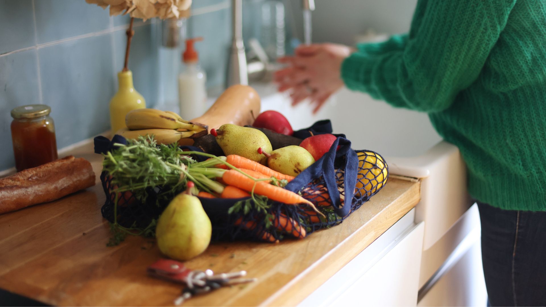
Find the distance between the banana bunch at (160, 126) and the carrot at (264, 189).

0.27 m.

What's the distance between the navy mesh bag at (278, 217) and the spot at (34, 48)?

0.67 m.

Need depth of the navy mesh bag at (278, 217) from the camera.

1.17 m.

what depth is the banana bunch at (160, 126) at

1.35 m.

